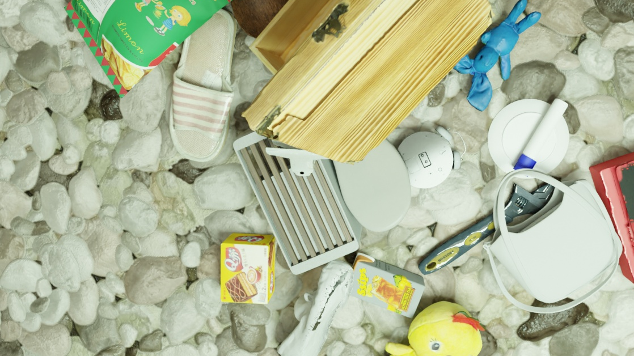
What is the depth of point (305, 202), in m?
0.792
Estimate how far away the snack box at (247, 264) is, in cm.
89.8
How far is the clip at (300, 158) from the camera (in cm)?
77.1
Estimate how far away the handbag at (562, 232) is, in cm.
84.0
